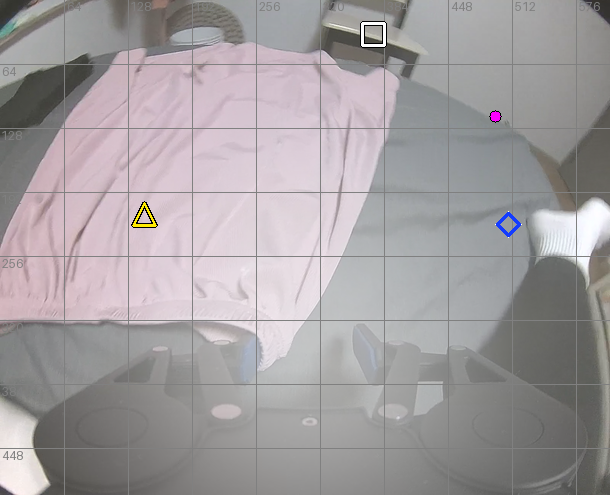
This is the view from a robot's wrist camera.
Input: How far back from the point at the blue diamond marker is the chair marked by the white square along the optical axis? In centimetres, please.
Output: The range offset of the chair marked by the white square beyond the point at the blue diamond marker is 51.8 centimeters.
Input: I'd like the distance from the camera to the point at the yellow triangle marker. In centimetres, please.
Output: Relative to the camera, the point at the yellow triangle marker sits at a depth of 19.4 centimeters.
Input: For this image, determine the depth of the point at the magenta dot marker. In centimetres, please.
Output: Judging by eye, the point at the magenta dot marker is 137.6 centimeters from the camera.
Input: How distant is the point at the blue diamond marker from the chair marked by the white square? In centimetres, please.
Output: Going straight from the chair marked by the white square to the point at the blue diamond marker covers 97.8 centimeters.
